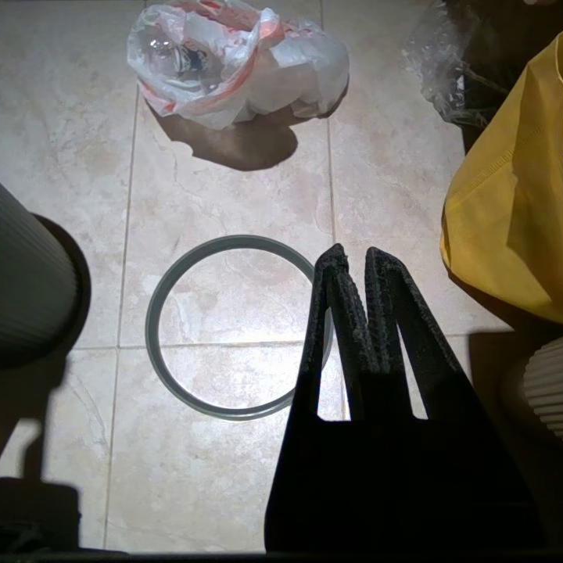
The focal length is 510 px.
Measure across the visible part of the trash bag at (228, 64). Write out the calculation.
Real size ≈ 38.0 cm
Opposite edges: (130, 64), (348, 64)
Apparent size = 348 - 130 = 218 px
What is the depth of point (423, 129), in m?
1.001
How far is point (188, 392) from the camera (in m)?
0.759
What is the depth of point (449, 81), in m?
0.970
